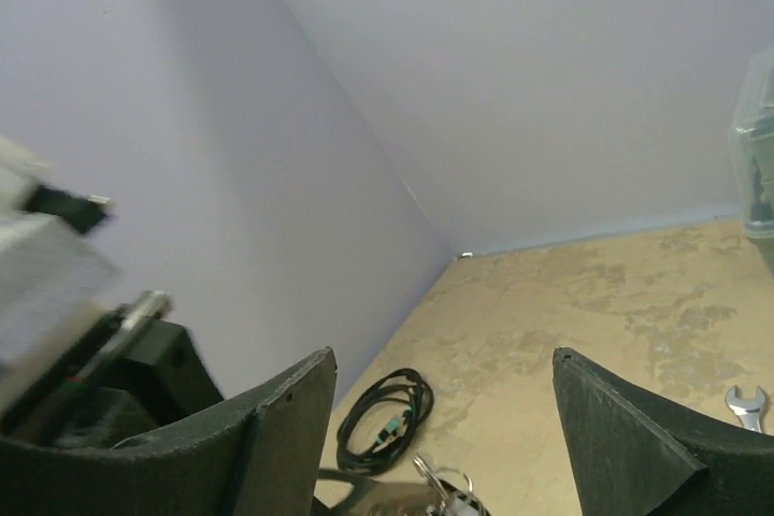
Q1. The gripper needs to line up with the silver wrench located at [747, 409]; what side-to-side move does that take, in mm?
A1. Maybe 270 mm to the right.

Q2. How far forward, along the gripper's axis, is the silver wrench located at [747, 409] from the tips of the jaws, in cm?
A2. 10.8 cm along the approach axis.

